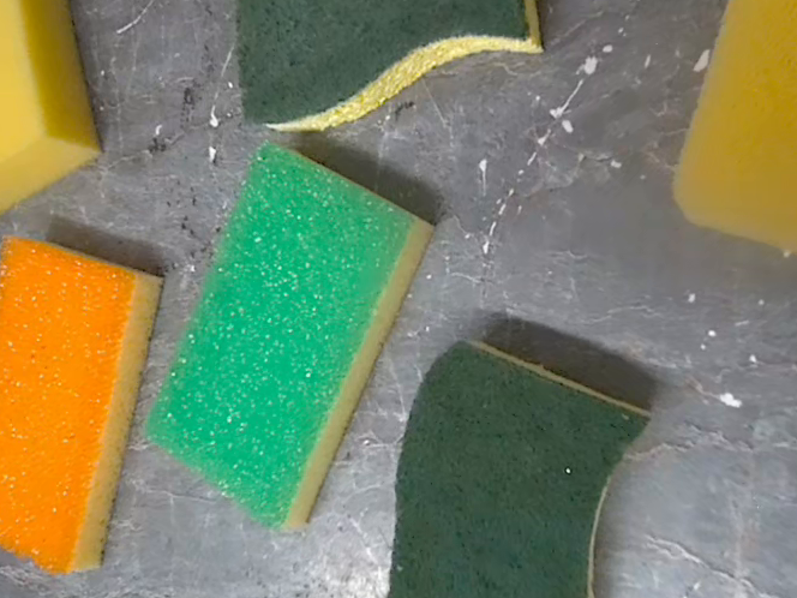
> Is the bright green sponge at (319, 252) too wide to fit between gripper fingers that open to 50 mm?
yes
> is the orange sponge at (71, 312) left or right of the bright green sponge at (319, 252) in this picture?
left
